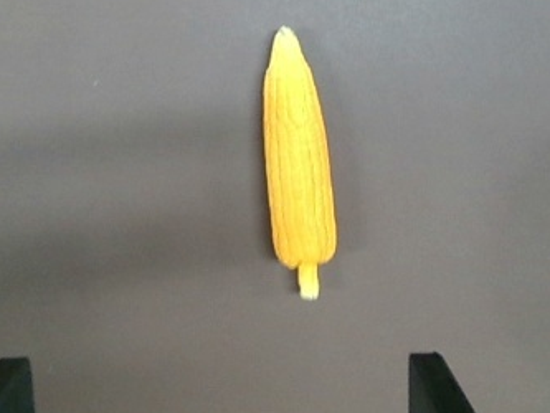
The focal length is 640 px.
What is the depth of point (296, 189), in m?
0.473
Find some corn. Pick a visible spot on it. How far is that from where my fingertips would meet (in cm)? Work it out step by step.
Where the fingertips would meet: at (223, 362), depth ~ 16.4 cm
Corn: at (296, 134), depth ~ 47.0 cm
Ahead = object depth - fingertip depth = 47.0 - 16.4 = 30.6 cm
Right of the fingertips ~ 3.4 cm
Down from the fingertips ~ -5.6 cm
Straight-line distance = sqrt(ahead**2 + right**2 + down**2) = sqrt(30.6**2 + 3.4**2 + (-5.6)**2) = 31.3 cm
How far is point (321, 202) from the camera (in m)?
0.478
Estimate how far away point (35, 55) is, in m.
0.495
